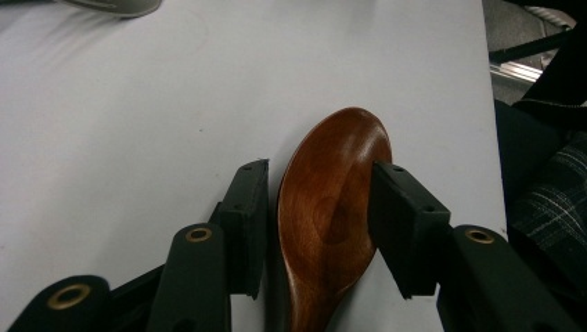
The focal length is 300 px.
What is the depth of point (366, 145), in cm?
10.5
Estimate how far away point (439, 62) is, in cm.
16.4
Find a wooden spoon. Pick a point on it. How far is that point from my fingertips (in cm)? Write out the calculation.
Where the fingertips would meet: at (319, 186), depth ≈ 11.4 cm
Wooden spoon: at (327, 245), depth ≈ 8.9 cm
Forward = object depth - fingertip depth = 8.9 - 11.4 = -2.5 cm
Right of the fingertips ≈ 0.0 cm
Down from the fingertips ≈ 1.6 cm
Total distance = √(forward² + right² + down²) = √((-2.5)² + 0.0² + 1.6²) = 3.0 cm
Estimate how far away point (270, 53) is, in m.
0.151
